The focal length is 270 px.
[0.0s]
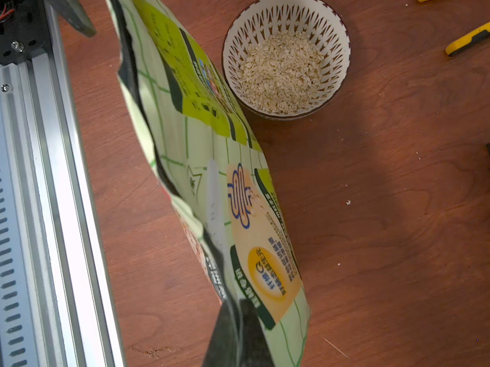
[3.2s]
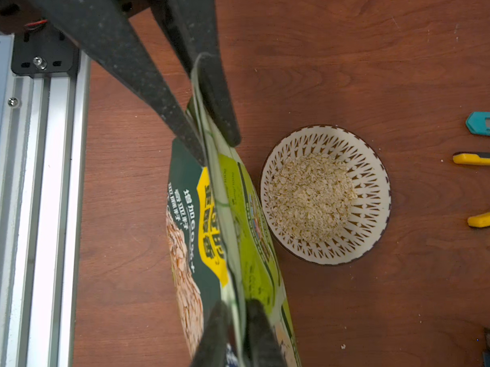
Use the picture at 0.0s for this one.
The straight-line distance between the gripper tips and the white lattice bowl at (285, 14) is 26.0 centimeters.
